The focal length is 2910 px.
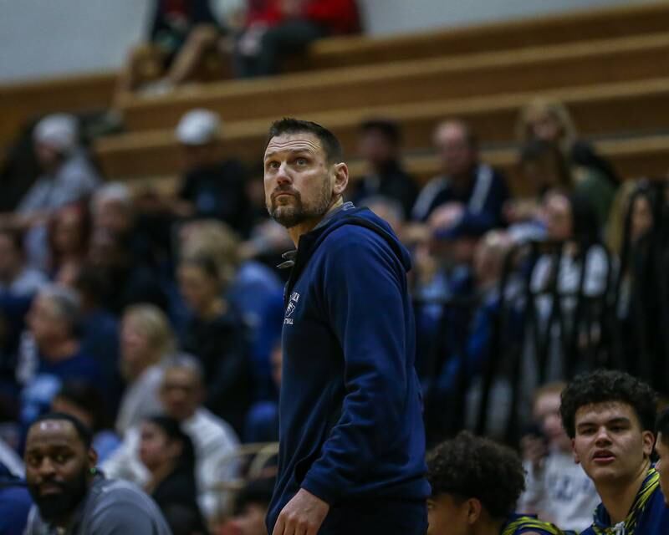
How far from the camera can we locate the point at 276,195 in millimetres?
7152

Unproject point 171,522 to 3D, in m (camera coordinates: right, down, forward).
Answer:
(-0.73, 1.15, 13.12)

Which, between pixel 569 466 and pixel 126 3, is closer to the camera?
pixel 569 466

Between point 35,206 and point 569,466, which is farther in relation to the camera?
point 35,206

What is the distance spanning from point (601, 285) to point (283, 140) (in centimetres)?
678

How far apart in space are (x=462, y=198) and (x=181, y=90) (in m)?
8.44

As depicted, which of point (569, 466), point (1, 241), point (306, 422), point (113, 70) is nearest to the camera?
point (306, 422)

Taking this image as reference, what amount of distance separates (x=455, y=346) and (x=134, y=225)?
7.35 m

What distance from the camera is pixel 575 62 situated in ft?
74.8

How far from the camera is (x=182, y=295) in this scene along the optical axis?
19266mm

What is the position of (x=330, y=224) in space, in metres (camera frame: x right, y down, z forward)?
(-0.01, -0.10, 7.07)

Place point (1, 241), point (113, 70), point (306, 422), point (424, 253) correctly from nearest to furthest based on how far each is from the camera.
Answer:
point (306, 422)
point (424, 253)
point (1, 241)
point (113, 70)

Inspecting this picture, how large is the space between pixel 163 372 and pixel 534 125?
2.65 meters

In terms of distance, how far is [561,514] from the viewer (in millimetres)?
11555

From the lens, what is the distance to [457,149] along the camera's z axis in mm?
18734

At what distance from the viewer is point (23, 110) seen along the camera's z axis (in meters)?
29.7

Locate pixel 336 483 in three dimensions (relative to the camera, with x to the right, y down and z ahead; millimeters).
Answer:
(5, 485, 6535)

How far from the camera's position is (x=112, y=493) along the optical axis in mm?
9570

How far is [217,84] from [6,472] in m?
16.4

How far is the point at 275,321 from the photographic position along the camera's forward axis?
17484mm

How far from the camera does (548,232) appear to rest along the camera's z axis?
1524cm

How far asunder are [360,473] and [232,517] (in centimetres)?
675

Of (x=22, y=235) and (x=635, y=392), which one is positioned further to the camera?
(x=22, y=235)
